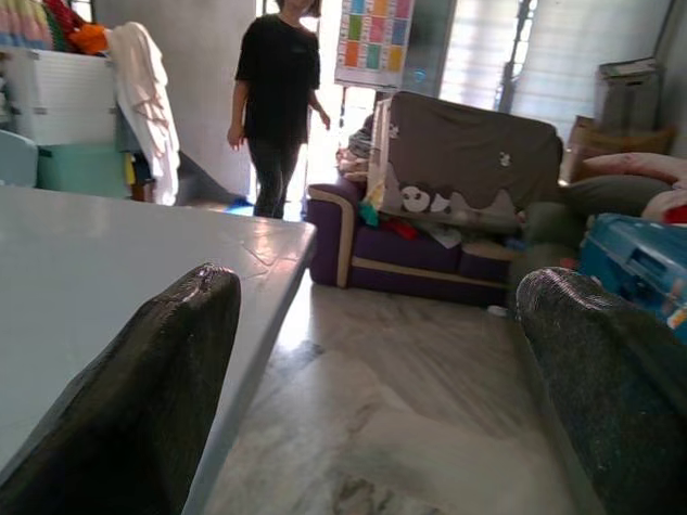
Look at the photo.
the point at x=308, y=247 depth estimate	24 inches
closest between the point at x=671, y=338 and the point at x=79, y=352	the point at x=671, y=338
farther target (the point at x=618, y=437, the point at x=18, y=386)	the point at x=18, y=386
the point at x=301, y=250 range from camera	23 inches
